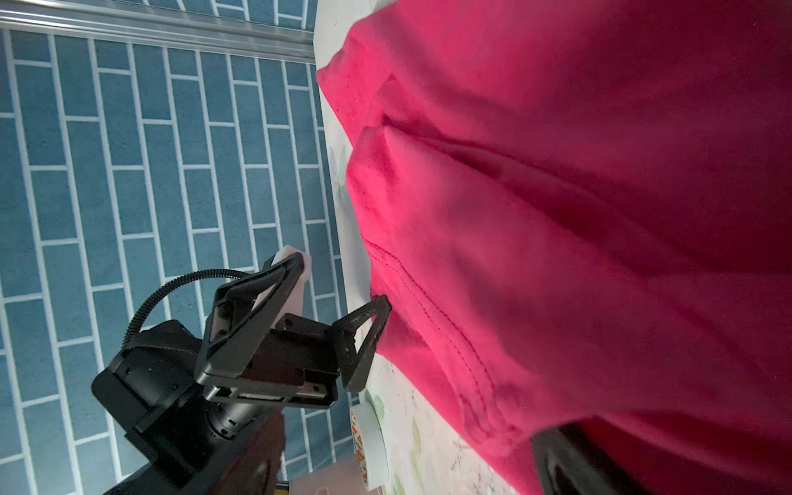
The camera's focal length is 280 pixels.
- Based on this wrist cam shot, is the cloth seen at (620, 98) left of where the TCP is now?
Options: Yes | No
- No
- What distance separates the cloth from the camera?
Options: 10.3 centimeters | 6.6 centimeters | 4.3 centimeters | 16.1 centimeters
- 6.6 centimeters
